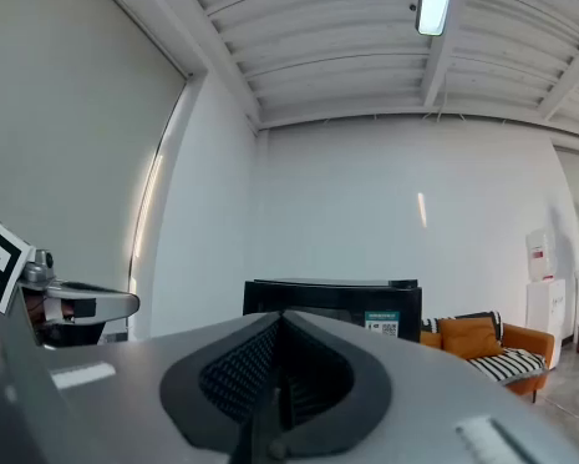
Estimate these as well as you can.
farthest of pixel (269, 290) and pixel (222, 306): pixel (222, 306)
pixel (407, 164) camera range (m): 1.61
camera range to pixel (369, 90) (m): 1.62
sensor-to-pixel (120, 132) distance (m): 0.79
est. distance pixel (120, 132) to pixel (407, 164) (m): 2.31
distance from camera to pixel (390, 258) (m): 1.53
